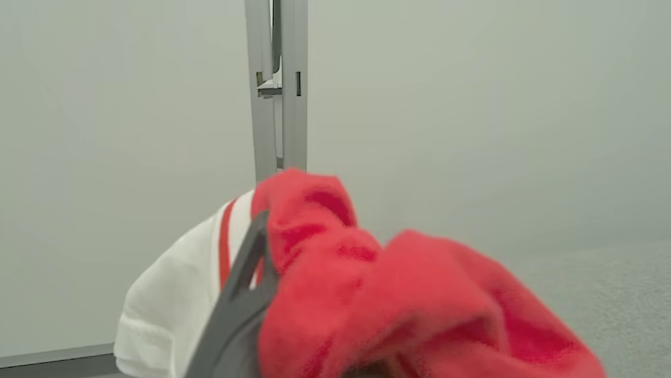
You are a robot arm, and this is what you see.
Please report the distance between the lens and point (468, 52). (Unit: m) Estimated at 0.760 meters.
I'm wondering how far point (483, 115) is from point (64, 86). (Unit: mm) Estimated: 617 millimeters.
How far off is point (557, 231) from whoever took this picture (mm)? Its depth is about 934 millimeters.
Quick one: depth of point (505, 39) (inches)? Roughly 30.3 inches.
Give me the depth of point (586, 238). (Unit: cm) Around 95.1 centimeters.
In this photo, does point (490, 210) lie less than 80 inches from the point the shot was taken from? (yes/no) yes
